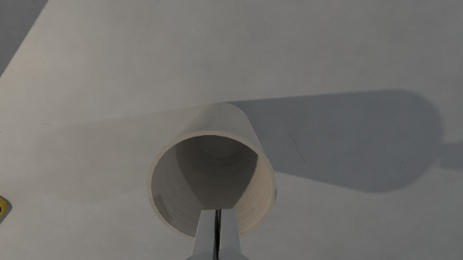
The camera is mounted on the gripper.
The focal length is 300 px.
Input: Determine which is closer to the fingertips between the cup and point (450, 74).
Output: The cup
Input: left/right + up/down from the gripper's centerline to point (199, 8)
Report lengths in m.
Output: Left by 0.020 m, then up by 0.122 m
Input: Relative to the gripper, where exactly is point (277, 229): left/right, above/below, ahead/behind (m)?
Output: Right by 0.061 m, then down by 0.113 m, then forward by 0.140 m
